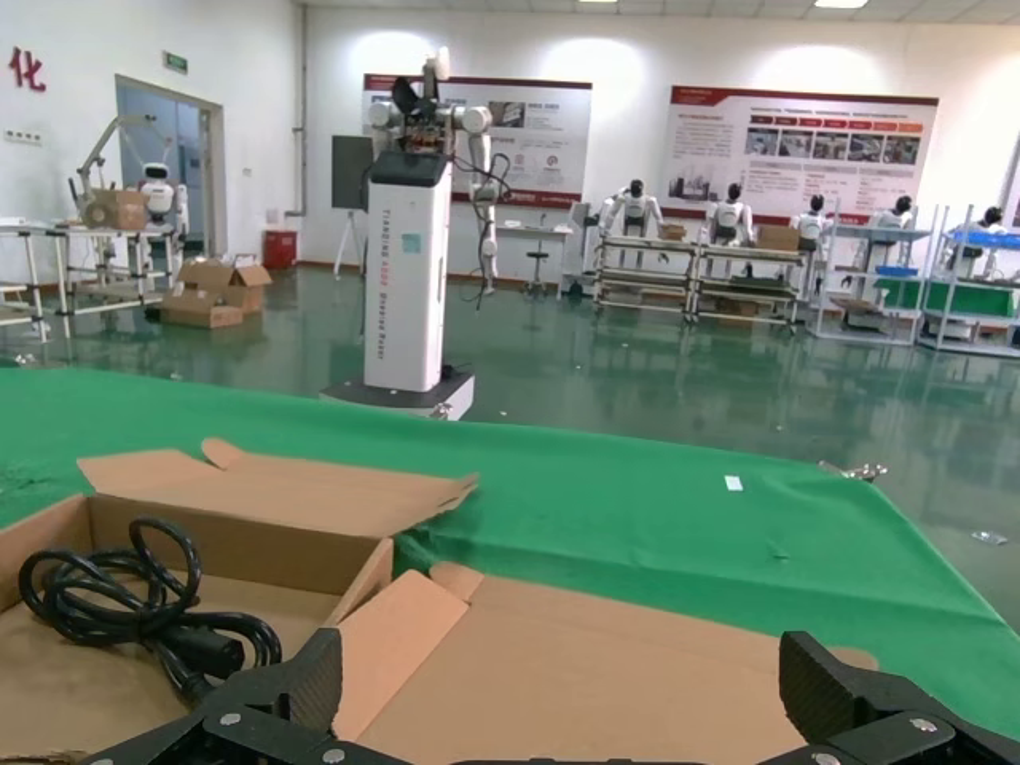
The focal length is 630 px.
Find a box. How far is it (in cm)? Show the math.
Position in the image: (773, 238)
Endpoints: (757, 236), (798, 240)
Size in the image = sqrt((798 - 757)**2 + (240 - 236)**2) = 41 px
Real size ~ 40.0 cm
Depth = focal length * real size / size in the image = 630 * 40.0 / 41 = 614.6 cm
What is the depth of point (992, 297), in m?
5.355
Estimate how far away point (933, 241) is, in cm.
589.0
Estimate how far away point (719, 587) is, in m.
0.501
